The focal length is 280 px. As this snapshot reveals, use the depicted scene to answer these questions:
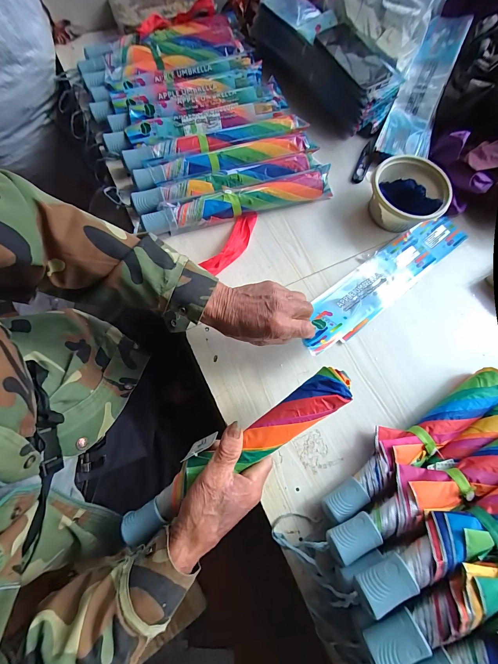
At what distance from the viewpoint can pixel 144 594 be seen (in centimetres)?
28.1

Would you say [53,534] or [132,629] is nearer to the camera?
[132,629]

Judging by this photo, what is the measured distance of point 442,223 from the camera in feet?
1.796

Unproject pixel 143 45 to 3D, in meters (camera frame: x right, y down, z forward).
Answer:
(-0.213, -0.577, 0.564)

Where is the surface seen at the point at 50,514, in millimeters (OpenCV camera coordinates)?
(-240, 220, 339)

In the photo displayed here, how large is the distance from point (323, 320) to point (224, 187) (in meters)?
0.297

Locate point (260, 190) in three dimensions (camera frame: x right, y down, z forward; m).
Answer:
(0.020, -0.253, 0.502)

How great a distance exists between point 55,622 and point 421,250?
2.391ft

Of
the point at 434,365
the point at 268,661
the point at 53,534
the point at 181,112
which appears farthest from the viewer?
the point at 268,661

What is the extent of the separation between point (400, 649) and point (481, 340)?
0.448 meters

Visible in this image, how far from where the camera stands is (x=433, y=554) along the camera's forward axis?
0.297 m

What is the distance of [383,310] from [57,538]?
0.574 meters

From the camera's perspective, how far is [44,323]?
1.493ft

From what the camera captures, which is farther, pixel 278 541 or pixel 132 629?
pixel 278 541

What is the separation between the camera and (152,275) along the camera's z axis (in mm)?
340

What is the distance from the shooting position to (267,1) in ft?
1.997

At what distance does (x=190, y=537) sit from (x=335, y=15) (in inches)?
36.45

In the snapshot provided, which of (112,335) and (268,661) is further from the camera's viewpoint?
(268,661)

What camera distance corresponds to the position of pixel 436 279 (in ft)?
1.672

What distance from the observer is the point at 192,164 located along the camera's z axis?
0.509m

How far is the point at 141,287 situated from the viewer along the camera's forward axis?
34.7cm

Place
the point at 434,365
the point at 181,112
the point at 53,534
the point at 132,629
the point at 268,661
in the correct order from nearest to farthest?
the point at 132,629
the point at 53,534
the point at 434,365
the point at 181,112
the point at 268,661

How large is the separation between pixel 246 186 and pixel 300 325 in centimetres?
29.8
